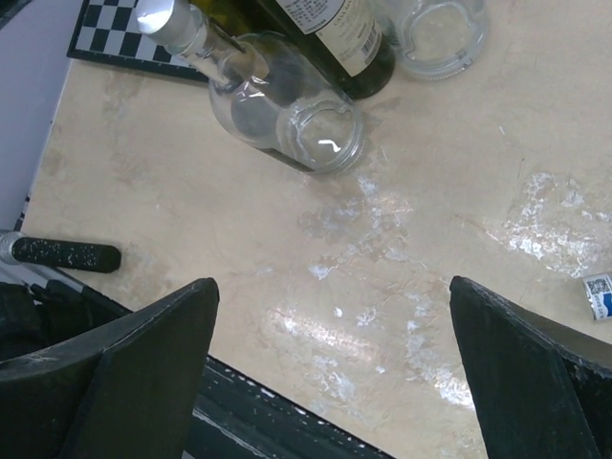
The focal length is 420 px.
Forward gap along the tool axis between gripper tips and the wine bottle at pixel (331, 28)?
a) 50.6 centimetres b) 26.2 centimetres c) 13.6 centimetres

b

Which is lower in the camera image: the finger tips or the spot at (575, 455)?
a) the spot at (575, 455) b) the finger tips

a

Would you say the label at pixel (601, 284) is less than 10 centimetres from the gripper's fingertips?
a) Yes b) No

b

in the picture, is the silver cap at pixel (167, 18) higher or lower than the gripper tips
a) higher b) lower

a

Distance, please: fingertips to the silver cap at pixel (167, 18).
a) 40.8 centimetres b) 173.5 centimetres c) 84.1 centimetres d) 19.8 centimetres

d

